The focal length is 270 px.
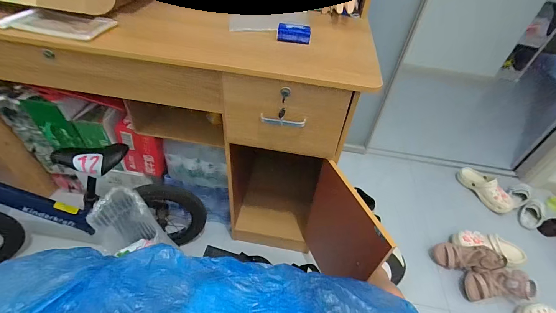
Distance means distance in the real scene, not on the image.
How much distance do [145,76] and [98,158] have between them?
10.48 inches

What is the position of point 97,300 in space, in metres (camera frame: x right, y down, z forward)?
(-0.262, 0.208, 0.397)

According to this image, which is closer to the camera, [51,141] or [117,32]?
[117,32]

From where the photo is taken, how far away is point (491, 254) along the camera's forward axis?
943 mm

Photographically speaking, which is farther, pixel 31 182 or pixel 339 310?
pixel 31 182

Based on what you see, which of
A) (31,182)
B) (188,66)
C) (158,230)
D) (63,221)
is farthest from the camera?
(31,182)

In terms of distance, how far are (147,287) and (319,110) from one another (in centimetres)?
43.8

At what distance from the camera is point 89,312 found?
0.389 metres

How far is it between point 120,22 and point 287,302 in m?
0.681

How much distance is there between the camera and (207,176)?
90.7 centimetres

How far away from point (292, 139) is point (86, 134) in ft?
2.118

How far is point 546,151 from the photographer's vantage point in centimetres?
123.8

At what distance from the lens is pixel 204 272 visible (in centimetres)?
43.1

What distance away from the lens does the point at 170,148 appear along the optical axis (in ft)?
2.853

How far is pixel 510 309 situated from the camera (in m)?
0.928

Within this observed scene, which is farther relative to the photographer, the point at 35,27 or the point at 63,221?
the point at 63,221

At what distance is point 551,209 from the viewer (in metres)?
1.317

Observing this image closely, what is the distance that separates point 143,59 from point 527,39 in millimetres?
2404

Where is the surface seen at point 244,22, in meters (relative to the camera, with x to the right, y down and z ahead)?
(-0.081, -0.319, 0.651)

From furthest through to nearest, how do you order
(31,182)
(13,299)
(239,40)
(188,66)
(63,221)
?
(31,182) → (63,221) → (239,40) → (188,66) → (13,299)

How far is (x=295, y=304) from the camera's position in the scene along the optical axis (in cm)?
42.0

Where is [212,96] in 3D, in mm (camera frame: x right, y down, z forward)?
(-147, -135, 615)

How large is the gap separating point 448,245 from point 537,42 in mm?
1724
